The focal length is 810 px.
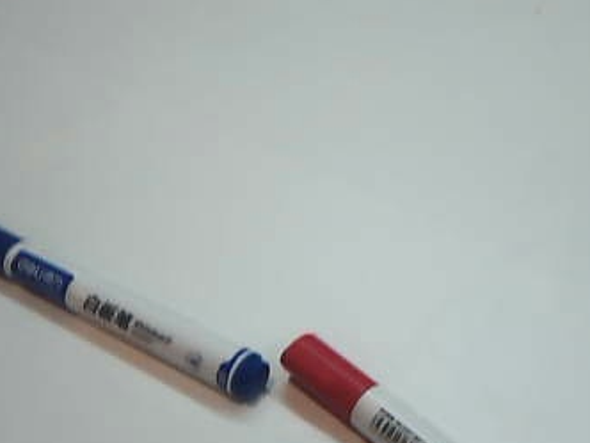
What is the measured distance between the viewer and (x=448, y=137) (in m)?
0.360

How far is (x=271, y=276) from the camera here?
30.7 cm

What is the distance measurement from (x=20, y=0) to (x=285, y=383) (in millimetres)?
331

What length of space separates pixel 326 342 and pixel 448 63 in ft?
0.611

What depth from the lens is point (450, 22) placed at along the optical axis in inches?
17.11

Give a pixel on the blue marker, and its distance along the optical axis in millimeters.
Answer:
[109, 310], 285 millimeters

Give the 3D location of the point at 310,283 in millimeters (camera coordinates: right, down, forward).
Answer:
(6, 23, 302)

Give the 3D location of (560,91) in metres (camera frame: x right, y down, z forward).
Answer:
(0.127, -0.062, 0.379)

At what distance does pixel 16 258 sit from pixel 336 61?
0.191 metres

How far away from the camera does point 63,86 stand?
0.419 metres

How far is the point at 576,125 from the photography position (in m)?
0.359

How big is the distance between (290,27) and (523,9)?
0.129m

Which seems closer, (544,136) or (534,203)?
(534,203)

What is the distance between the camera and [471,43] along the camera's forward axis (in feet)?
1.370

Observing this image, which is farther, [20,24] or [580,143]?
[20,24]

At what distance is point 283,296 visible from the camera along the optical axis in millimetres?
299

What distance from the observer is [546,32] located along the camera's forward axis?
41.9 centimetres

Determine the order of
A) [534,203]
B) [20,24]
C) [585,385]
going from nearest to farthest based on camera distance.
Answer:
[585,385]
[534,203]
[20,24]
